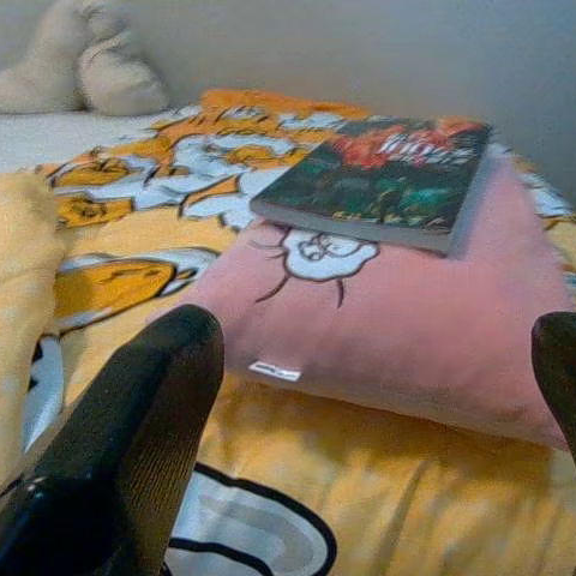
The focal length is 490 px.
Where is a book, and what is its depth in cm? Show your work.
Position in the image: (384, 173)
Endpoints: (299, 162), (482, 192)
Span in pixels = sqrt((482 - 299)^2 + (192 - 162)^2) = 185 px
Physical span: about 15.0 cm
Depth = focal length * physical span / span in pixels = 490 * 15.0 / 185 = 39.7 cm
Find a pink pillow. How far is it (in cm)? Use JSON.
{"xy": [414, 318], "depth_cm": 28.0}
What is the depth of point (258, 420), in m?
0.323
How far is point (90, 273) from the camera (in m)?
0.464
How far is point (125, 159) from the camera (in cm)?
84.3
